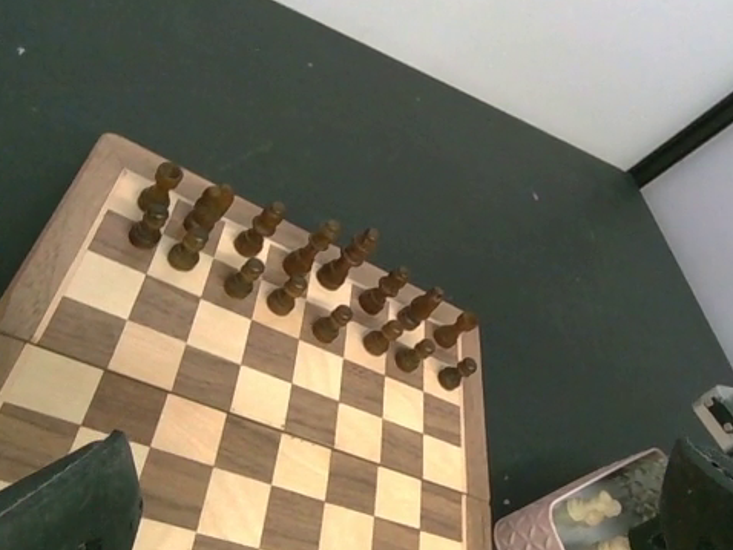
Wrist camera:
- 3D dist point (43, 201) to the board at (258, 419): 17 cm.
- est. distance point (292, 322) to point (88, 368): 12 cm.
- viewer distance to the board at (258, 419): 31 cm.
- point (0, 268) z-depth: 30 cm.
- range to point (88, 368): 28 cm.
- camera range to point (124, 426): 27 cm.
